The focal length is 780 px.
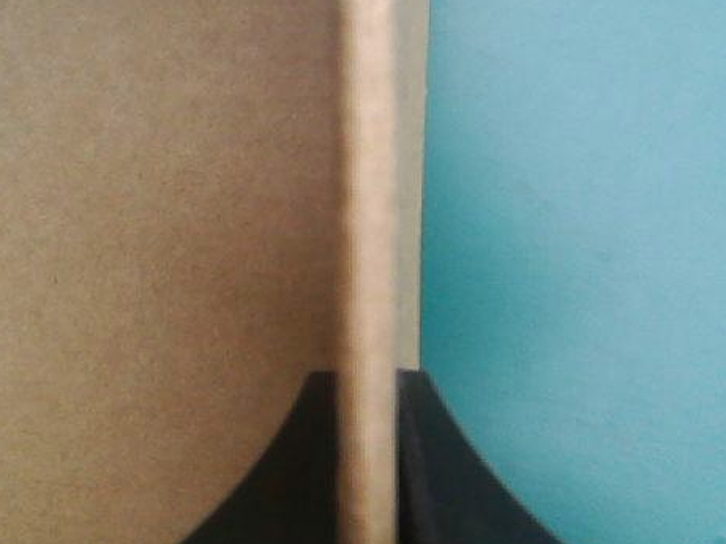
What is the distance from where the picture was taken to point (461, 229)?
22.4 cm

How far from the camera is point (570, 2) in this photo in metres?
0.21

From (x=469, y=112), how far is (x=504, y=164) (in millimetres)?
18

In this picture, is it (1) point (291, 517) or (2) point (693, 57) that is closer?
(1) point (291, 517)

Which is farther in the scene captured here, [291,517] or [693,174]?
[693,174]

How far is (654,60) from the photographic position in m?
0.21

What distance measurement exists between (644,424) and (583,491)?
2.6 cm

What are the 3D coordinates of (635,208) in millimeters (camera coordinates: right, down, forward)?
(77, -18, 220)

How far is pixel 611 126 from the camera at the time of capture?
216 mm

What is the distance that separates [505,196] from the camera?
222 mm

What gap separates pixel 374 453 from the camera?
90 millimetres

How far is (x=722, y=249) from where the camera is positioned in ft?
0.72

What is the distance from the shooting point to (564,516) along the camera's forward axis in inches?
9.27

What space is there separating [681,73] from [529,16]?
4.4cm

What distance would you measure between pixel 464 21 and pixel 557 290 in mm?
81

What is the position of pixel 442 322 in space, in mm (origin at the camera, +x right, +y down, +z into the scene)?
(23, 15, 229)

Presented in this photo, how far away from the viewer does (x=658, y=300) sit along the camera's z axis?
223mm

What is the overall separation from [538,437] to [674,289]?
58 mm

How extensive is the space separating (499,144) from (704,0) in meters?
0.07

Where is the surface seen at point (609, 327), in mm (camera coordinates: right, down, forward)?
(71, 16, 226)

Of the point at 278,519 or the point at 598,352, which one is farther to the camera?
the point at 598,352
